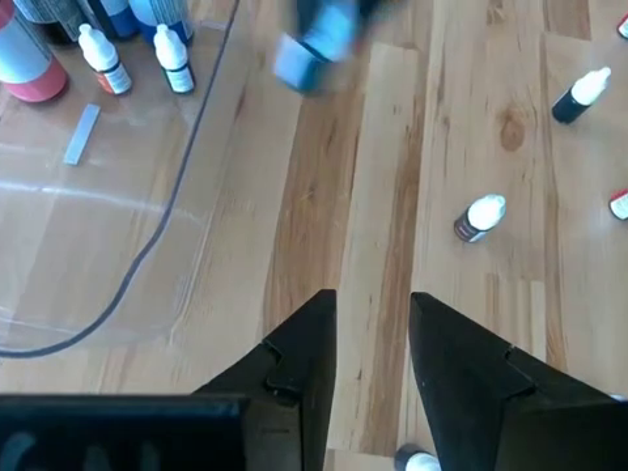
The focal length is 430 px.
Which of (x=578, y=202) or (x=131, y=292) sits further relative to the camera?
(x=578, y=202)

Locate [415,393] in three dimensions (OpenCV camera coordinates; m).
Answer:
(0.059, 0.091, 0.240)

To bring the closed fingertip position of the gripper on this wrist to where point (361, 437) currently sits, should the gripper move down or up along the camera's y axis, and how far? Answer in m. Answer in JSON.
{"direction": "down", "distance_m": 0.092}

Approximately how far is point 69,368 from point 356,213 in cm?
18.7

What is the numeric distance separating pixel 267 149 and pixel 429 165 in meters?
0.111

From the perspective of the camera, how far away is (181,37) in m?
0.296

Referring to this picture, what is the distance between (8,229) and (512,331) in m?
0.311

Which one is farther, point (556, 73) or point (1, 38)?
point (556, 73)

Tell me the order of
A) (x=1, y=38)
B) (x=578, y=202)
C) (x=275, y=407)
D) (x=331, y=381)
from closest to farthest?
(x=275, y=407) < (x=331, y=381) < (x=1, y=38) < (x=578, y=202)

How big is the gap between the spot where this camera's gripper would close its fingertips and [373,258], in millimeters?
159

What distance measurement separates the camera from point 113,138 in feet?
0.934

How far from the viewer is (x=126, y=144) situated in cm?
28.3

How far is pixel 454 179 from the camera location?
286 mm

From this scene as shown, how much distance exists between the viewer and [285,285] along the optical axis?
0.258 meters

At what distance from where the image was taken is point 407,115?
0.987 ft

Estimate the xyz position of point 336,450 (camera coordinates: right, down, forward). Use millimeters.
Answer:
(13, 118, 229)

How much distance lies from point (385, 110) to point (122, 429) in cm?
29.3

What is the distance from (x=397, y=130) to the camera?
296mm

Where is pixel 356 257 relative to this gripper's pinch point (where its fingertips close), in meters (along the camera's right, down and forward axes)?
(0.010, -0.007, 0.157)

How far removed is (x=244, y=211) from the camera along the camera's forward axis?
272 millimetres

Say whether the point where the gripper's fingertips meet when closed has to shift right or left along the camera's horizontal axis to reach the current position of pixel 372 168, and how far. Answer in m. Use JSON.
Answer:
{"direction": "right", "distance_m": 0.022}

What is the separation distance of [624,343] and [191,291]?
271 mm

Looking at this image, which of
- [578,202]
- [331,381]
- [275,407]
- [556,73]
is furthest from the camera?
[556,73]

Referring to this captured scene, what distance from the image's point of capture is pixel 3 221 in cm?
26.3

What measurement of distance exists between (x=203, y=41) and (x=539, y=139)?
0.838ft

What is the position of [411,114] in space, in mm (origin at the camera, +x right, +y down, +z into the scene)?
(70, -87, 301)

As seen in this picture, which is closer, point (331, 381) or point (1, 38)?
point (331, 381)
